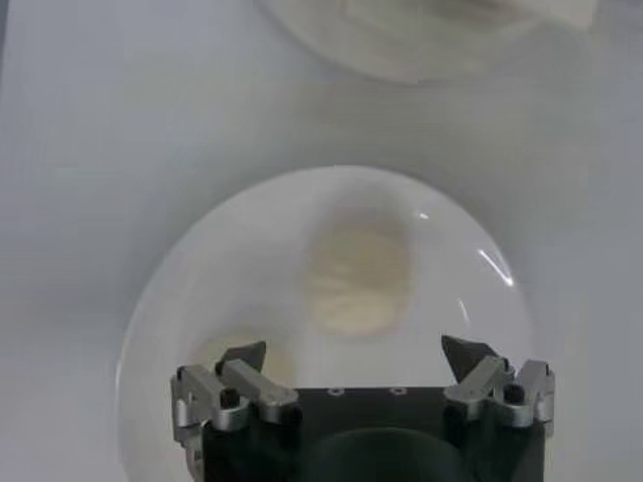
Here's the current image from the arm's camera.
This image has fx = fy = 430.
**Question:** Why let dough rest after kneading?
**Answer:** Resting relaxes the gluten, which makes the dough easier to shape.

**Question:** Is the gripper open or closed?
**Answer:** Open

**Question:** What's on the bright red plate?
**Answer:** The plate isn't red but white, and it holds pale, round, bun-like items.

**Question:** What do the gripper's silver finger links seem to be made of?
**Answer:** Metal

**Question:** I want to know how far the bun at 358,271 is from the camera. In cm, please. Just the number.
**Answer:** 32.7

